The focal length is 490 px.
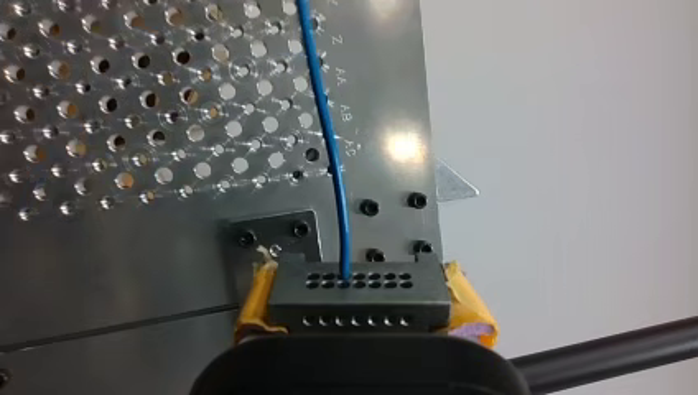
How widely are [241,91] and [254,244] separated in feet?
0.275

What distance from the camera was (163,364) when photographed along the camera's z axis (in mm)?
282

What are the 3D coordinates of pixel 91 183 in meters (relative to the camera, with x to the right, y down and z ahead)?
(-0.136, -0.015, 0.261)

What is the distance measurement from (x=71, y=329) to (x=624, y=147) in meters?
0.372

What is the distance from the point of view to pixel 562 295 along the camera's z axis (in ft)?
1.211

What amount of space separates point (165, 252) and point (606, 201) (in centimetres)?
30.1

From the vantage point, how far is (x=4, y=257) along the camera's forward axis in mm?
258

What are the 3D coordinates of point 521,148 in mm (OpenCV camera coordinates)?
(115, -42, 335)

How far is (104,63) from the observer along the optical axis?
255 millimetres

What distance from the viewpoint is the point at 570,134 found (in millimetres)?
341

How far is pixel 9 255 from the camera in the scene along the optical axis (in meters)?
0.258

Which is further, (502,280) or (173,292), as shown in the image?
(502,280)

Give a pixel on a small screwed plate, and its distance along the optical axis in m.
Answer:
(274, 236), 0.278 m

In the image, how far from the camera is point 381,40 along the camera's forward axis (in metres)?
0.278

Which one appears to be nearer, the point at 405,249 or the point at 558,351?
the point at 405,249

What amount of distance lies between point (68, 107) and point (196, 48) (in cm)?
7.2

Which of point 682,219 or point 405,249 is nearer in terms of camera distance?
point 405,249

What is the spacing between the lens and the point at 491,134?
0.328m
